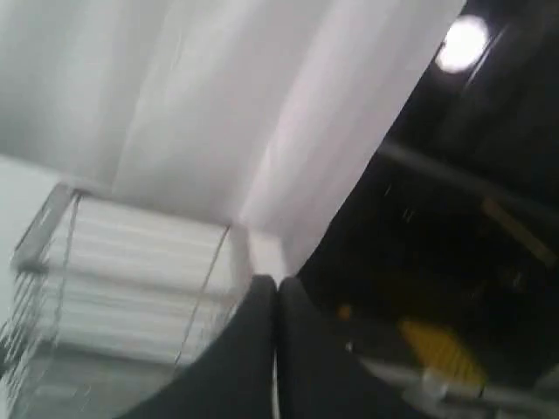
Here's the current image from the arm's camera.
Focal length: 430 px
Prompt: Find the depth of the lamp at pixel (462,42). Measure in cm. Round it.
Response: Roughly 142 cm.

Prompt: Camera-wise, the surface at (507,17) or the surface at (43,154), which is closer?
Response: The surface at (43,154).

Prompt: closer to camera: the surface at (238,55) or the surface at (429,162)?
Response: The surface at (238,55).

